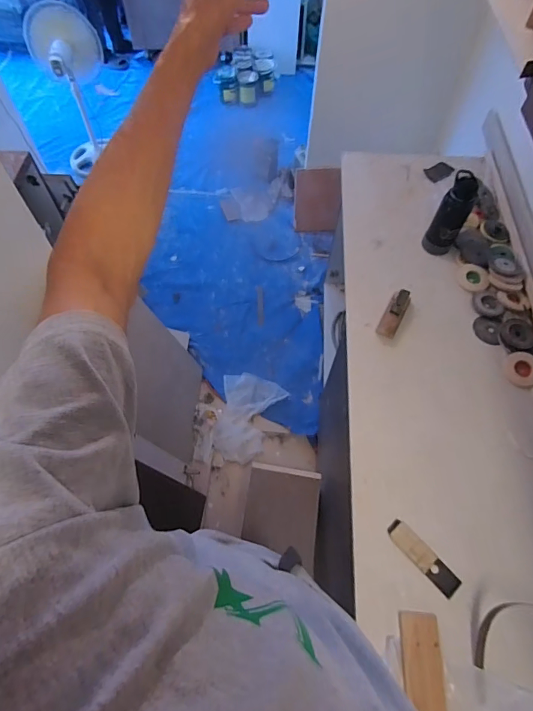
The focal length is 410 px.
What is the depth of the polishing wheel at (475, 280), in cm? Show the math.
Opposite edges: (458, 278), (489, 278)
Actual size ≈ 9.7 cm
Size in the image = 489 - 458 = 31 px
Depth = focal length · actual size / size in the image = 410 · 9.7 / 31 = 128.3 cm
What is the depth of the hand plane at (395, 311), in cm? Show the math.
Opposite edges: (405, 289), (382, 337)
Actual size ≈ 15.7 cm
Size in the image = √((405 - 382)² + (337 - 289)²) = 53 px
Depth = focal length · actual size / size in the image = 410 · 15.7 / 53 = 121.5 cm
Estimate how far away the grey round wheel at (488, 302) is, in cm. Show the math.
Opposite edges: (472, 304), (502, 304)
Actual size ≈ 9.2 cm
Size in the image = 502 - 472 = 30 px
Depth = focal length · actual size / size in the image = 410 · 9.2 / 30 = 125.7 cm
